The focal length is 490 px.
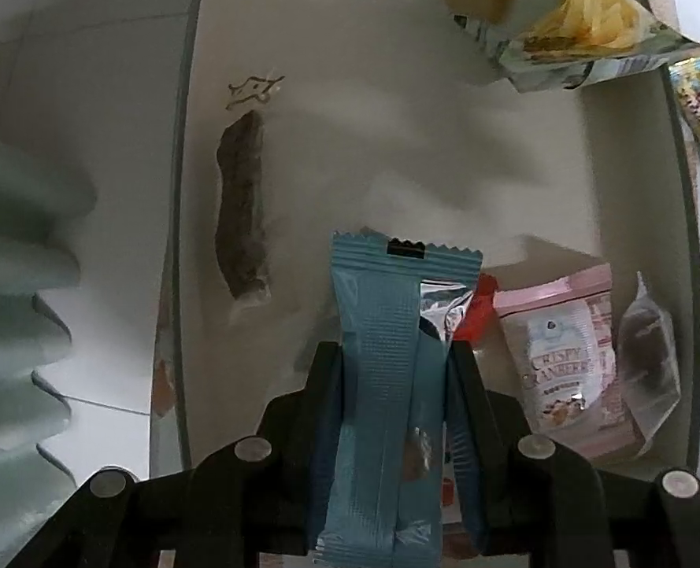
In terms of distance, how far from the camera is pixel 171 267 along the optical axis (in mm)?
162

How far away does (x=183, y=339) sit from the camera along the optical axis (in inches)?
6.47

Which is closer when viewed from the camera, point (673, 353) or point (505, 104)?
point (673, 353)

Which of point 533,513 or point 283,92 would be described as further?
point 283,92

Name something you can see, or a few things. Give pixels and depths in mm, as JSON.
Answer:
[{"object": "dark bar", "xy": [242, 206], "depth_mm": 176}, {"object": "white tray", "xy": [682, 202], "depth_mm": 165}, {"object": "light blue snack packet", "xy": [392, 368], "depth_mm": 118}]

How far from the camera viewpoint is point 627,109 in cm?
19.0

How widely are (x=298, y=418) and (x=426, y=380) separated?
37mm

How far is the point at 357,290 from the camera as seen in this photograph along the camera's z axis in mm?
123

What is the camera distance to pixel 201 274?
0.179 m

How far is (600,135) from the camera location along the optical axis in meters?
0.191

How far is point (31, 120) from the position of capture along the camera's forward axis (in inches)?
30.95

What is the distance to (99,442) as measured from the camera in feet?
2.462

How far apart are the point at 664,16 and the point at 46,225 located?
907 mm

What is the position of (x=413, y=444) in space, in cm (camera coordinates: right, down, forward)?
(1.5, 3.9, 11.3)

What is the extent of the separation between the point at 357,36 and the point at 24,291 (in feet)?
2.413

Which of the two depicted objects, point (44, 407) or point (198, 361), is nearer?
point (198, 361)

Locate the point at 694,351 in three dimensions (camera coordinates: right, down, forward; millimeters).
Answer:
(139, 31, 161)

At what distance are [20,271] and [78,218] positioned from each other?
174 millimetres
